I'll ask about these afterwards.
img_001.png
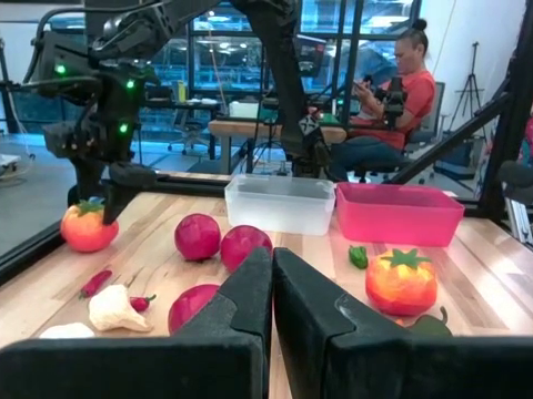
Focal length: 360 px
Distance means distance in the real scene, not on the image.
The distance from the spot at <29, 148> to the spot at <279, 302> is seventeen feet.
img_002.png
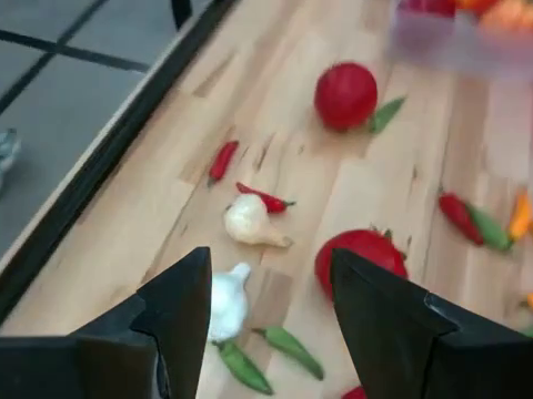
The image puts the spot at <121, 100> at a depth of five feet.
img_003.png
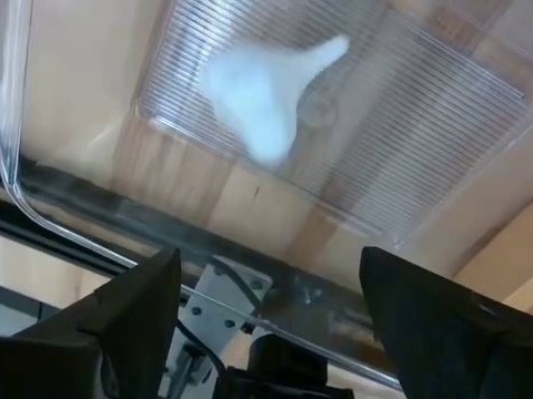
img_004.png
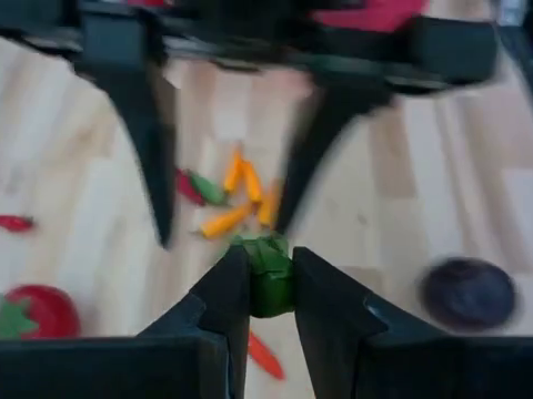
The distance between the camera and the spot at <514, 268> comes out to one foot.
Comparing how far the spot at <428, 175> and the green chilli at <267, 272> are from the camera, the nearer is the green chilli at <267, 272>.
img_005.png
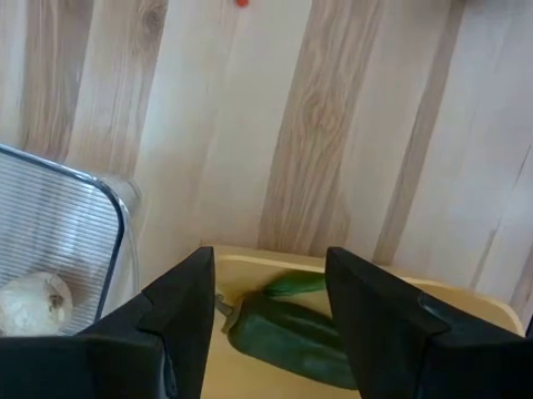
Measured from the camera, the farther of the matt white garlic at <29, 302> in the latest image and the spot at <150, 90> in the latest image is the spot at <150, 90> in the latest image.
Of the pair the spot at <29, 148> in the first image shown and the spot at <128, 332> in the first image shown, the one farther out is the spot at <29, 148> in the first image shown.
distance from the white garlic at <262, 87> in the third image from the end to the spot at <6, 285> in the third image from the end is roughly one foot
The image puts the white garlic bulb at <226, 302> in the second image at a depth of one foot.
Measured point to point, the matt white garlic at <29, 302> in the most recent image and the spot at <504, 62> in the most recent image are one foot apart.
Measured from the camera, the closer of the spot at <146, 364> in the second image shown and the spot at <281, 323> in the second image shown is the spot at <146, 364> in the second image shown.
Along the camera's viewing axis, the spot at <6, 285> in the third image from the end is one foot out.
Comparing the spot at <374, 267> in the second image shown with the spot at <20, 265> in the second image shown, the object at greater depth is the spot at <20, 265> in the second image shown.
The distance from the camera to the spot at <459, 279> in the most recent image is one foot.
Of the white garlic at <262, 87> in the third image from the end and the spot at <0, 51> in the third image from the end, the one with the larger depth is the white garlic at <262, 87> in the third image from the end.
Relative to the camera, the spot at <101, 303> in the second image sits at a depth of one foot.
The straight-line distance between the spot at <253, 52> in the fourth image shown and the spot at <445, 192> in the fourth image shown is one foot.
